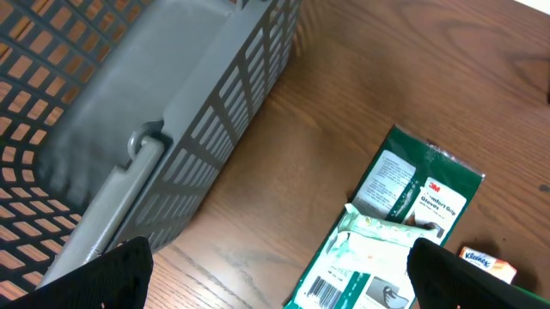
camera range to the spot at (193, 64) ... 41 cm
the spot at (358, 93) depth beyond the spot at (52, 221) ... 11 cm
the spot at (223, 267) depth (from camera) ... 38 cm
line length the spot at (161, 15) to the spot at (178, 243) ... 34 cm
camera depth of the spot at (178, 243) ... 39 cm
